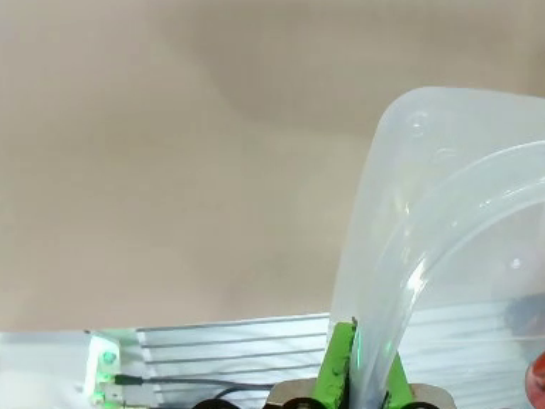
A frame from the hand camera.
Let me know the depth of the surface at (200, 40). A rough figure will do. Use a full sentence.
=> The camera is separated from the surface at (200, 40) by 30 cm.
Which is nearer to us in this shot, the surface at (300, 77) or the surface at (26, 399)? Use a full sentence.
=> Comparing the surface at (300, 77) with the surface at (26, 399), the nearer to the camera is the surface at (300, 77).
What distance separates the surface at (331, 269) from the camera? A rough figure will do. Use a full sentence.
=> The distance between the lens and the surface at (331, 269) is 39 cm.
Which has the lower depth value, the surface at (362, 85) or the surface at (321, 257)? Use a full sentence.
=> Of the surface at (362, 85) and the surface at (321, 257), the camera is closer to the surface at (362, 85).
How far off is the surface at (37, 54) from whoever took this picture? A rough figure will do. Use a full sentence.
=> Relative to the camera, the surface at (37, 54) sits at a depth of 29 cm.
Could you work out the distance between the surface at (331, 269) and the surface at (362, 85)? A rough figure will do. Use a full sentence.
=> The surface at (331, 269) and the surface at (362, 85) sit about 15 cm from each other.
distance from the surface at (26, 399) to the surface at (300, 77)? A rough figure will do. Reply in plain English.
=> Straight-line distance, the surface at (26, 399) to the surface at (300, 77): 42 cm.
